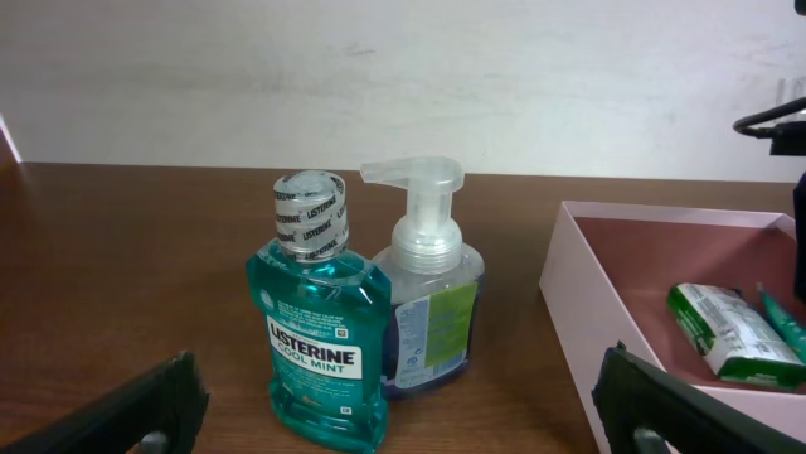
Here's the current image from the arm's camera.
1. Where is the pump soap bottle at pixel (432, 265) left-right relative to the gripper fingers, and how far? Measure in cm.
right by 1.7cm
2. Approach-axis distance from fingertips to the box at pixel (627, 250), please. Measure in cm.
25.1cm
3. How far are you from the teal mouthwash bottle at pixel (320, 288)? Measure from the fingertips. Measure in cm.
9.8cm
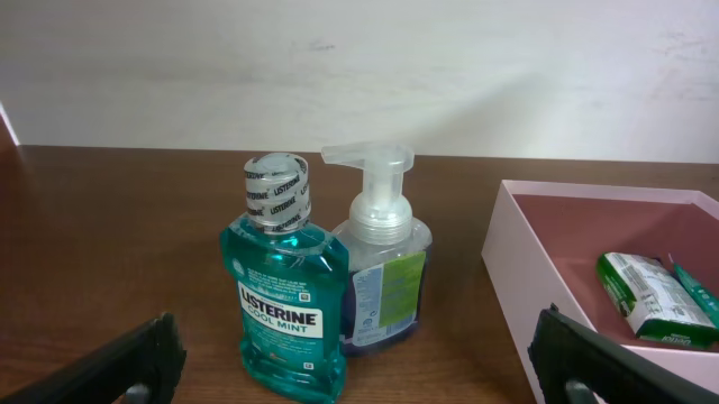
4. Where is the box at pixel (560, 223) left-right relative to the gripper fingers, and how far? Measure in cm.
right by 20.2cm
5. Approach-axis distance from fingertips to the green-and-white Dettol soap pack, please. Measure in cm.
14.9cm
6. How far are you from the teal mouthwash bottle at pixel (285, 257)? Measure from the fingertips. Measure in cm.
9.8cm
